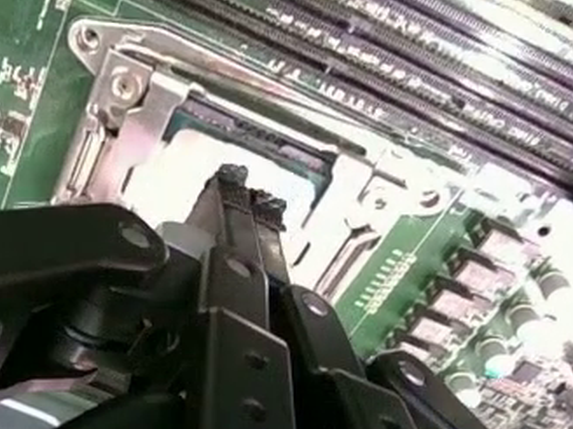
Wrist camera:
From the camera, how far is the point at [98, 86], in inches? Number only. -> 6.5
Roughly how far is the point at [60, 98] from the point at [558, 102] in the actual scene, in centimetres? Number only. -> 11.8
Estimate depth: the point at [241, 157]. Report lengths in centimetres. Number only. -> 17.2
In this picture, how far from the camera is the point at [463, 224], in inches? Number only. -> 7.5
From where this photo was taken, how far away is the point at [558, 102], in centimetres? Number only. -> 17.2
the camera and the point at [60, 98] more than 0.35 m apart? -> Nope
